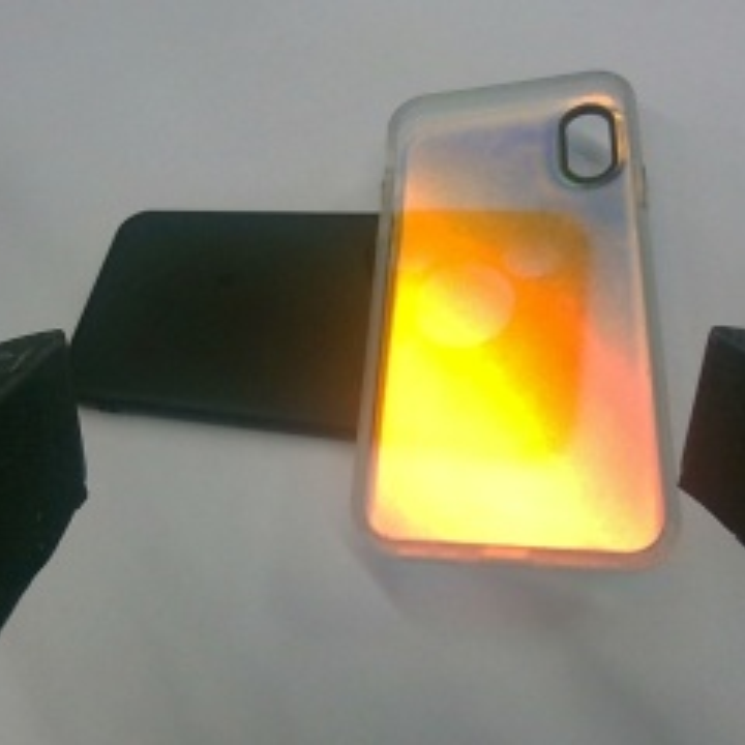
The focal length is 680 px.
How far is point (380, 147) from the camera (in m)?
0.247
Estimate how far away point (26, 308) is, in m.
0.255
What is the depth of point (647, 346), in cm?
17.8
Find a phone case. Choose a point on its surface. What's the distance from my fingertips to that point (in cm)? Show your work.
Where the fingertips would meet: at (387, 411), depth ≈ 11.2 cm
Phone case: at (510, 423), depth ≈ 17.7 cm
Ahead = object depth - fingertip depth = 17.7 - 11.2 = 6.5 cm
Right of the fingertips ≈ 3.7 cm
Down from the fingertips ≈ 0.7 cm
Straight-line distance = sqrt(ahead^2 + right^2 + down^2) = sqrt(6.5^2 + 3.7^2 + 0.7^2) = 7.5 cm
